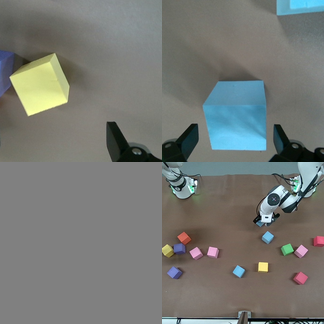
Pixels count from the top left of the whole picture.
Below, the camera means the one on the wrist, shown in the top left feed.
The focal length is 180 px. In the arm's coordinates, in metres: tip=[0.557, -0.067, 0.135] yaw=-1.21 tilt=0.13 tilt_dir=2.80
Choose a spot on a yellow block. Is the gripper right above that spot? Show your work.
Yellow block: pixel (40, 84)
Going straight down, the gripper lands at: (61, 91)
Offset right in the image ≈ -0.027 m
Offset up in the image ≈ 0.009 m
Image right, in the arm's axes = (cos(yaw), sin(yaw)) = (cos(-1.21), sin(-1.21)) = (0.353, -0.936)
Image up, in the arm's axes = (-sin(yaw), cos(yaw)) = (0.936, 0.353)
Move = offset right · image right + offset up · image up = -0.027 · (0.353, -0.936) + 0.009 · (0.936, 0.353) = (-0.001, 0.028) m
Goal = tip + move = (0.557, -0.067) + (-0.001, 0.028) = (0.556, -0.039) m
Distance to move = √((-0.001)² + 0.028²) = 0.028 m
Lined up (within 0.02 m)? 0.028 ≥ 0.02, so no
